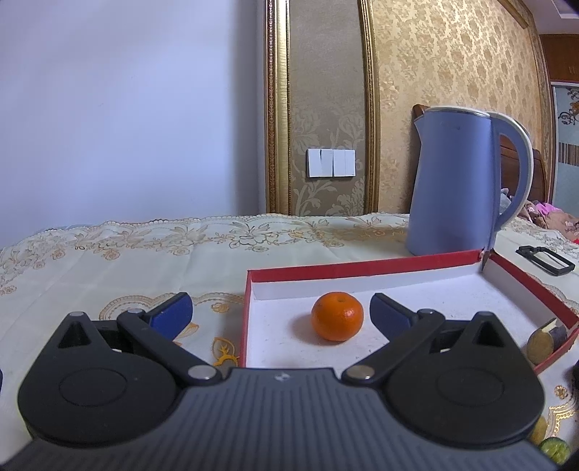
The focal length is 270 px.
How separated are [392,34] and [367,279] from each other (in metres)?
1.100

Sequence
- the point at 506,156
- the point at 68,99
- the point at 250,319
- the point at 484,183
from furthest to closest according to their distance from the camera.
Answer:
the point at 506,156 → the point at 68,99 → the point at 484,183 → the point at 250,319

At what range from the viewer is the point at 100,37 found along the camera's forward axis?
572 mm

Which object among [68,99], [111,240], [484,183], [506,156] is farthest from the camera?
[506,156]

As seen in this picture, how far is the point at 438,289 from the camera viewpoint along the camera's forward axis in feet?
0.898

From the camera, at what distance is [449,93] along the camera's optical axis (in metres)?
1.013

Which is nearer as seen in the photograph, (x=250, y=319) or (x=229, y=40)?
(x=250, y=319)

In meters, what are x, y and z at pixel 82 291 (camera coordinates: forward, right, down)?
(0.273, -0.259, 0.080)

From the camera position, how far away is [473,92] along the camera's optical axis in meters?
1.072

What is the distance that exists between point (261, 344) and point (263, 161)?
65.9 cm

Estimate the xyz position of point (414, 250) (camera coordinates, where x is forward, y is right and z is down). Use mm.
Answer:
(391, 210, 34)

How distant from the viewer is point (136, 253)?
0.388m

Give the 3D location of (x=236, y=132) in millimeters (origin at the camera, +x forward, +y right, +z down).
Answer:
(822, -144, -310)

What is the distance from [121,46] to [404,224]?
985mm

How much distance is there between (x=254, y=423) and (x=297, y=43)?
0.925 meters

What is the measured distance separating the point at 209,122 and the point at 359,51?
0.583 m

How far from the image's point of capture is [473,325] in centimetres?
7.3

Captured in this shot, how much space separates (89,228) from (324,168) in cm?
70.1

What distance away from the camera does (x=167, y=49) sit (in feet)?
2.196

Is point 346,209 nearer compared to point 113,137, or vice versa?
point 113,137

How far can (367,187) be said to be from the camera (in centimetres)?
92.1

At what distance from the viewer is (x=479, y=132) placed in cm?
28.4

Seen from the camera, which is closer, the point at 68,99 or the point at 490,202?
the point at 490,202
